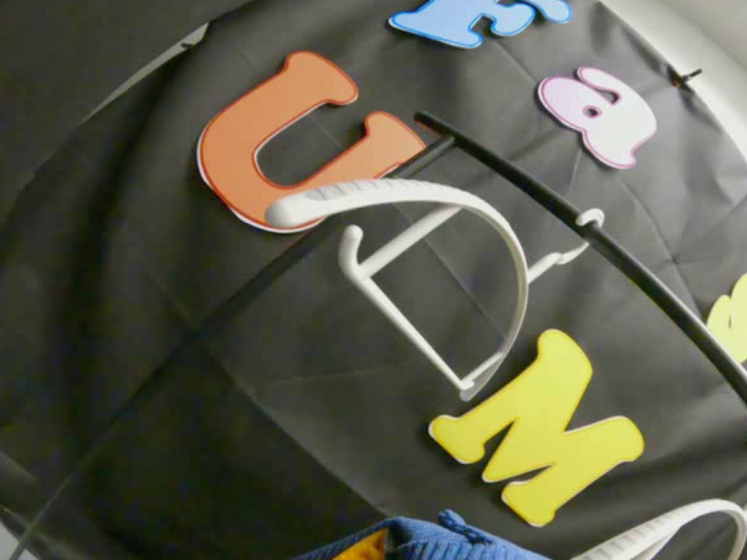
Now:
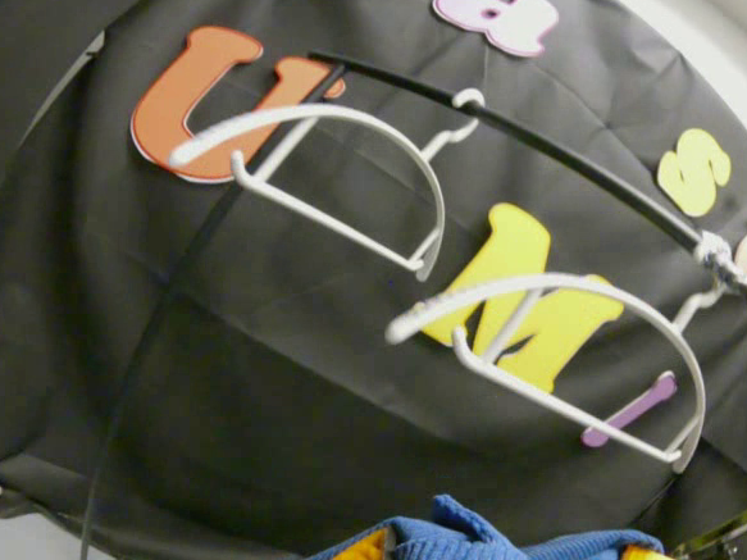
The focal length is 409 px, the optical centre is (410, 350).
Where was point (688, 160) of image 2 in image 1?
[740, 305]
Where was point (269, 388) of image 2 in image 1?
[258, 462]
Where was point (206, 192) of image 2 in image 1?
[260, 243]
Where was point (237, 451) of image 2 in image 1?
[204, 512]
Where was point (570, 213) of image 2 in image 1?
[616, 349]
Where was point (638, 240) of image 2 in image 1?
[674, 386]
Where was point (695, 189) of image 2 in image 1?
[739, 336]
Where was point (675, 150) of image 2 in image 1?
[731, 293]
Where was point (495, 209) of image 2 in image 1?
[545, 334]
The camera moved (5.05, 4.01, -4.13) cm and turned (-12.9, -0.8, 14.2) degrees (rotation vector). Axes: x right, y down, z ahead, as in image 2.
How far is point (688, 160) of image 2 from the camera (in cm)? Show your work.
In image 1: (740, 305)
Lens distortion: too large to triangulate
Depth ~ 60.9 cm
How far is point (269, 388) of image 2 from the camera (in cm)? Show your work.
In image 1: (258, 462)
Lens distortion: too large to triangulate
Depth ~ 67.9 cm
